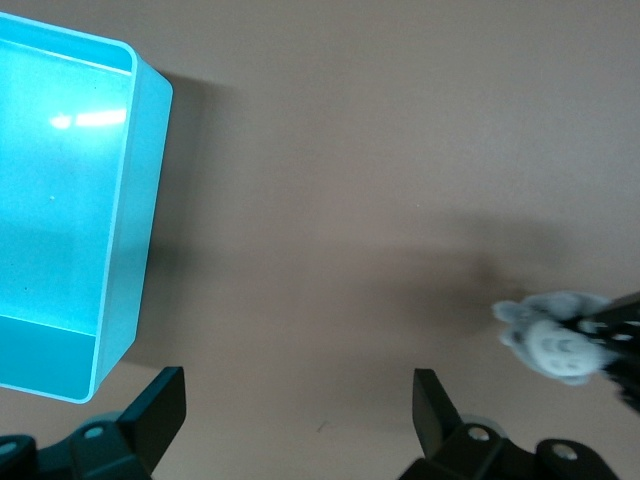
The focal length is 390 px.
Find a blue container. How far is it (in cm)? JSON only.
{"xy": [70, 200], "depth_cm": 41.8}
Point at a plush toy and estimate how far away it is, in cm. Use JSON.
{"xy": [550, 341], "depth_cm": 31.1}
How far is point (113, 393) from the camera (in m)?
0.469
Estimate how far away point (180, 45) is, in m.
0.386
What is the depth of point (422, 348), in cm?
45.7
